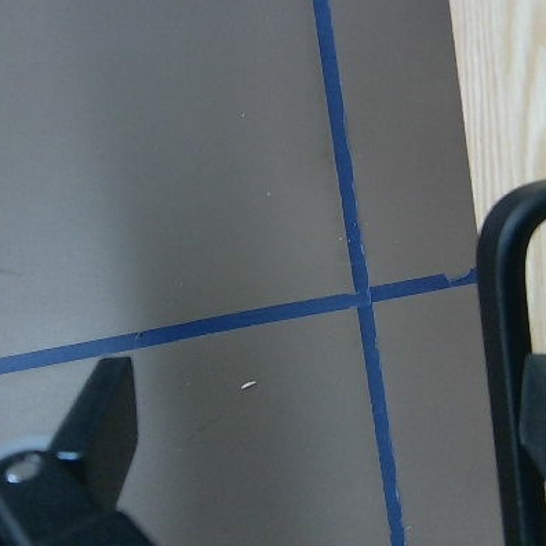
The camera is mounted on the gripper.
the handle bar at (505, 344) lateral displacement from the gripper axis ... 43mm right.
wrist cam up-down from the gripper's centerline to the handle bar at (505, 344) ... 8mm up.
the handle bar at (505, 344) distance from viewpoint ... 157mm.
